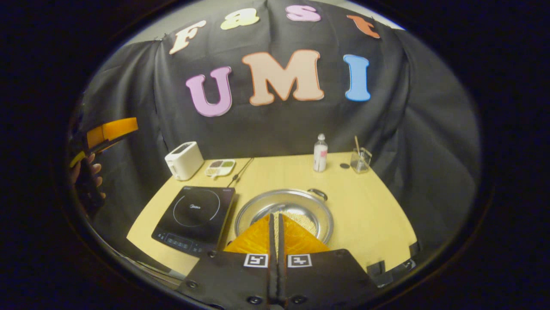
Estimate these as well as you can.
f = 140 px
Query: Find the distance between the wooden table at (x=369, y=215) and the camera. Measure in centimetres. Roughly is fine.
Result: Around 37 cm
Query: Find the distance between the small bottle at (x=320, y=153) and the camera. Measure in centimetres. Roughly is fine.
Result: Around 60 cm
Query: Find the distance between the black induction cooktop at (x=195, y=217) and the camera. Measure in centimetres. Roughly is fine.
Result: Around 37 cm
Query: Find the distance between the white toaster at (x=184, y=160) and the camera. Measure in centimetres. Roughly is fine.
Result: Around 61 cm
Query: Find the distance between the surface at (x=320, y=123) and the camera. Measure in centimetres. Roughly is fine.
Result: Around 69 cm
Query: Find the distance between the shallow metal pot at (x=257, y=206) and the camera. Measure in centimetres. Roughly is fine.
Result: Around 43 cm
